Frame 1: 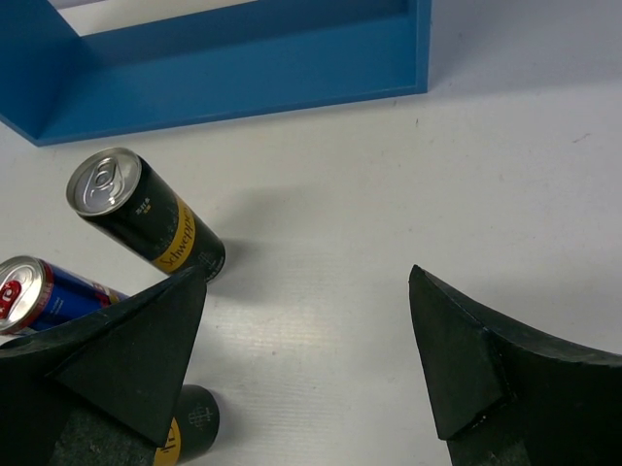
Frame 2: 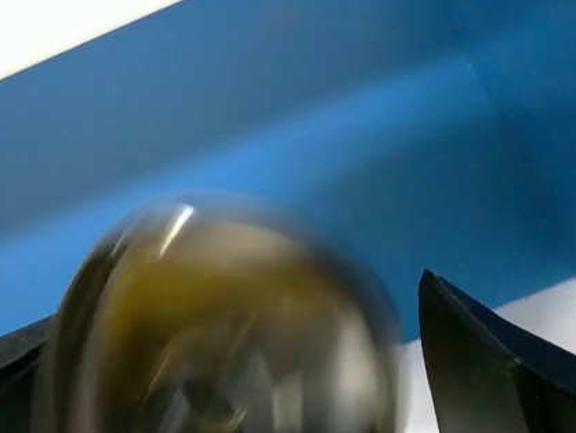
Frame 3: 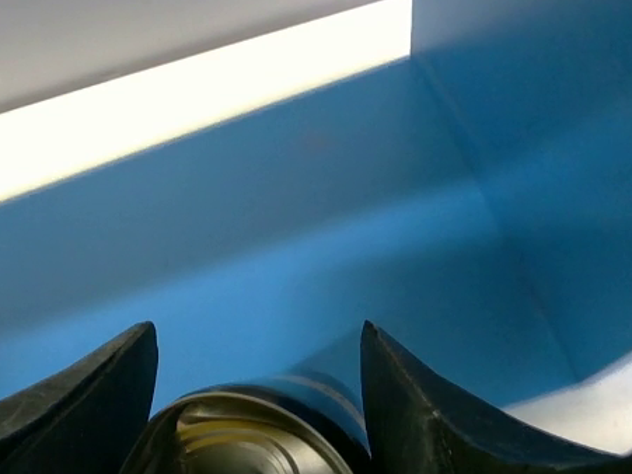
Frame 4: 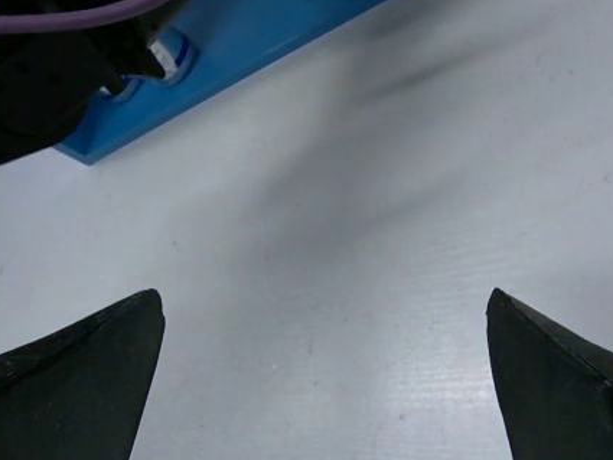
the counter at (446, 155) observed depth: 13.2 inches
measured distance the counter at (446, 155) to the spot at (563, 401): 10.1 inches
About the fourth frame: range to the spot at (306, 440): 12.7 inches
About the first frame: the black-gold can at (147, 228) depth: 10.4 inches
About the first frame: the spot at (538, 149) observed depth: 13.8 inches
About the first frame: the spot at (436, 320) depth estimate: 4.4 inches
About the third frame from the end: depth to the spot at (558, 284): 8.4 inches
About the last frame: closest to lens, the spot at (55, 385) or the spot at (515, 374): the spot at (55, 385)
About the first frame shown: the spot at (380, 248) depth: 13.5 inches
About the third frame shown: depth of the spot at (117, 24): 13.1 inches
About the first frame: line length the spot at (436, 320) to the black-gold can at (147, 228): 8.6 inches
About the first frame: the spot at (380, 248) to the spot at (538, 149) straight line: 6.8 inches
